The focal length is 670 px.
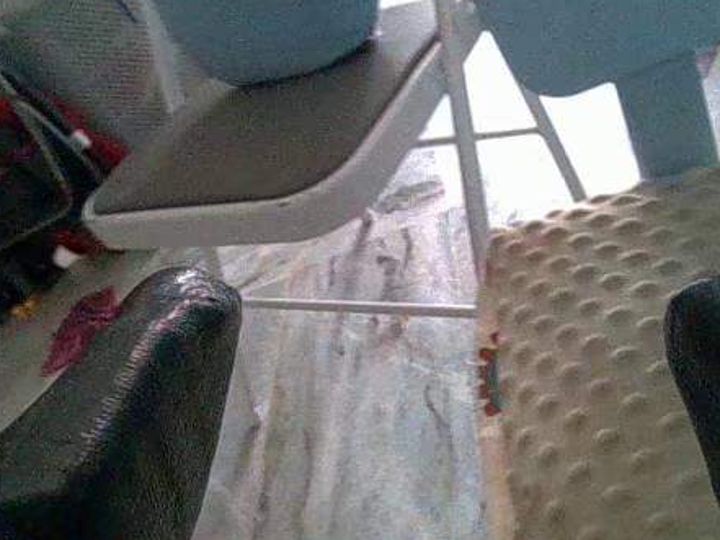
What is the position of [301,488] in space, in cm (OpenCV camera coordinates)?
(-7.3, 27.8, 85.6)

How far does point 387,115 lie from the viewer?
1.853 feet

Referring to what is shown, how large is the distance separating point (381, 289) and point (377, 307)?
0.148ft

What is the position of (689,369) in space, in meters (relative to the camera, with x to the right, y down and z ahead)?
(0.047, 0.014, 0.092)

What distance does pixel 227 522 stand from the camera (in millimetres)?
876

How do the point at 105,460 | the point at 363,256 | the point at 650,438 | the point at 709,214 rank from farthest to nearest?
1. the point at 363,256
2. the point at 709,214
3. the point at 650,438
4. the point at 105,460

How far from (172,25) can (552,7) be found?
538 mm

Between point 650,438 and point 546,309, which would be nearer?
point 650,438

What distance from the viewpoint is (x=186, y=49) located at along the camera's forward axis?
2.549 feet

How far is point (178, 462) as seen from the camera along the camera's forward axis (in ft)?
0.258

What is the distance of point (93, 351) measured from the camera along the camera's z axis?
77 millimetres

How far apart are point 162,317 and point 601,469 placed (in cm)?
21.8

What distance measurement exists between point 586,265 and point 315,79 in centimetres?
42.8

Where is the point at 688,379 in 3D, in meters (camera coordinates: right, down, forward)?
(0.048, 0.016, 0.093)

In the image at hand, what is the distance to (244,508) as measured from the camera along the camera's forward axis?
0.879 meters

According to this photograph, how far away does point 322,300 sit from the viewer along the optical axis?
1.067 meters

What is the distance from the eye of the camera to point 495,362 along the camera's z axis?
1.072ft

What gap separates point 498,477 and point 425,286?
72.4 cm

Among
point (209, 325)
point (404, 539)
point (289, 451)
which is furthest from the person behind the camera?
point (289, 451)

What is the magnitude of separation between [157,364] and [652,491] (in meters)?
0.217

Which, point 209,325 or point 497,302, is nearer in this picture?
point 209,325

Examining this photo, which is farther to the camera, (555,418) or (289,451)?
(289,451)

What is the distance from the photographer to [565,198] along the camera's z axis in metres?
0.963
